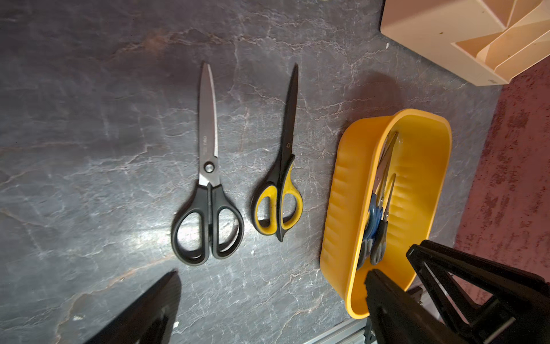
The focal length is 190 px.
How far back from the table at pixel column 89, row 119 is the spot at column 282, row 56 along the optical axis in inches? Digits only. 2.2
Which object lies further away from the lens, the spot at column 189, row 327 or the spot at column 389, row 304? spot at column 189, row 327
What's the depth to the spot at column 491, row 17 in inches? Digits only. 7.3
Find the distance between the spot at column 369, row 37 and the camera. (in inches) Digits only. 9.4
